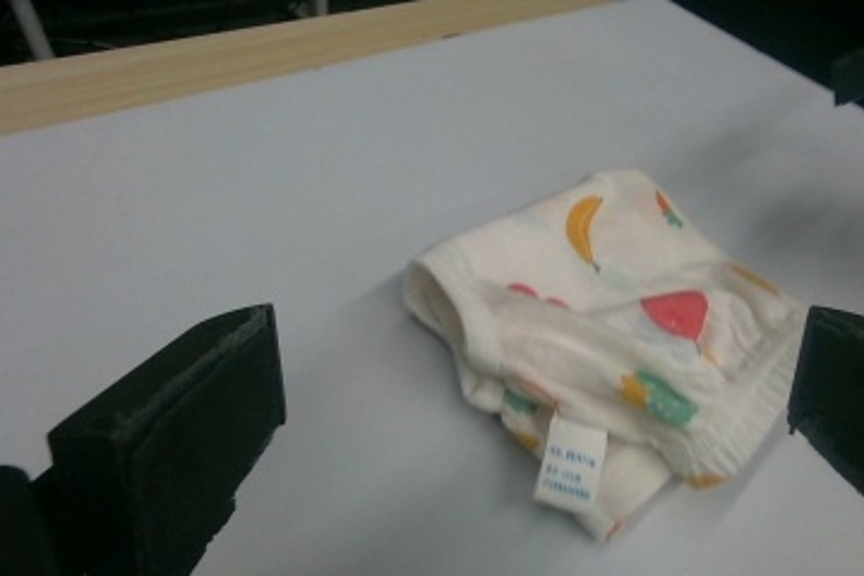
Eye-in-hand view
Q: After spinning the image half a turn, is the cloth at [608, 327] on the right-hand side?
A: no
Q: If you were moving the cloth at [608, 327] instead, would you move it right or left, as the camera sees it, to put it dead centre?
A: left
